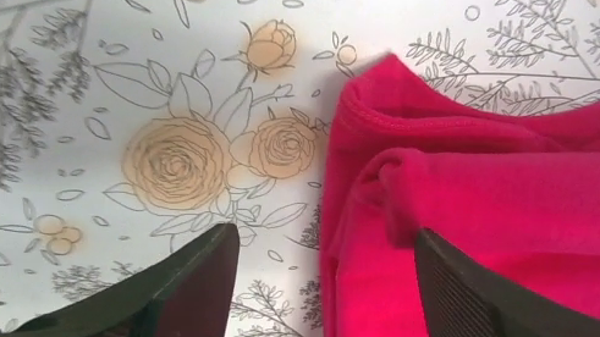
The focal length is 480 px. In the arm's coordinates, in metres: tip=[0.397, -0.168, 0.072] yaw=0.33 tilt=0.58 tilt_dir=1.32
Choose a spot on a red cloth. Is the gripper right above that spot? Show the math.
Red cloth: pixel (595, 204)
Spot straight below the gripper: (279, 174)
Gap right in the picture ≈ 0.106 m
Gap up in the picture ≈ -0.002 m
Picture right, in the arm's axes = (cos(yaw), sin(yaw)) = (cos(0.33), sin(0.33)) = (0.946, 0.324)
Picture up, in the arm's axes = (-sin(yaw), cos(yaw)) = (-0.324, 0.946)
Move = gap right * picture right + gap up * picture up = 0.106 * (0.946, 0.324) + (-0.002) * (-0.324, 0.946) = (0.101, 0.032) m
New position = tip + move = (0.397, -0.168) + (0.101, 0.032) = (0.498, -0.136) m
Length of the move = sqrt(0.101^2 + 0.032^2) = 0.106 m
Lined up (within 0.02 m)? 0.106 >= 0.02, so no
